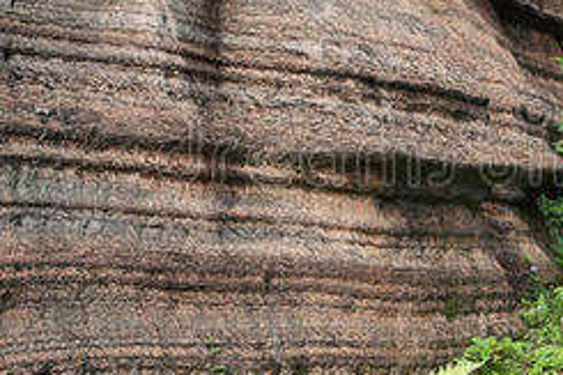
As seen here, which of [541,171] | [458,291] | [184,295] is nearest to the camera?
[184,295]

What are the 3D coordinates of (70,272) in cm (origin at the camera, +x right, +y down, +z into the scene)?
(-109, 44, 480)

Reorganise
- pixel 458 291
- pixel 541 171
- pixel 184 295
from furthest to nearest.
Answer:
pixel 541 171, pixel 458 291, pixel 184 295

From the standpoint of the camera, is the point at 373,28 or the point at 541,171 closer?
the point at 373,28

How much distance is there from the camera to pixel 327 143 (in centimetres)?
564

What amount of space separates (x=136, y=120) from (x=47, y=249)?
2.98 ft

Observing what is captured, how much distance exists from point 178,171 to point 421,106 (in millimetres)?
1965

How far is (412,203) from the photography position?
20.0 feet

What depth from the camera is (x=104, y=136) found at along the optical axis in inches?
199

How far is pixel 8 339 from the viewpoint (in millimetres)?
4545

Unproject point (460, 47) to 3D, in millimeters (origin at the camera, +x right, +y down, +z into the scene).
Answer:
(1547, -1214, 7194)

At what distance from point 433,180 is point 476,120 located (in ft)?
2.93

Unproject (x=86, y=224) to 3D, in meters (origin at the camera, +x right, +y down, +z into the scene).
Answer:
(-1.05, 0.19, 4.95)

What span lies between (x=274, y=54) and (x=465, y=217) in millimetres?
1950

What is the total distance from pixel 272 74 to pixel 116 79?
1.06 meters

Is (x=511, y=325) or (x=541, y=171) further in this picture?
(x=541, y=171)

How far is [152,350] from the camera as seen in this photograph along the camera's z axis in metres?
4.87

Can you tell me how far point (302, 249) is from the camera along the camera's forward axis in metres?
5.47

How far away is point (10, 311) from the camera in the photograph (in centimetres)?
462

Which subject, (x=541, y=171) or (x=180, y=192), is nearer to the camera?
(x=180, y=192)

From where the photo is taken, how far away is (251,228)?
17.7 feet

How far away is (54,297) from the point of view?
4.73 metres

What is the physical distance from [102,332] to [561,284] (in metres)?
3.99
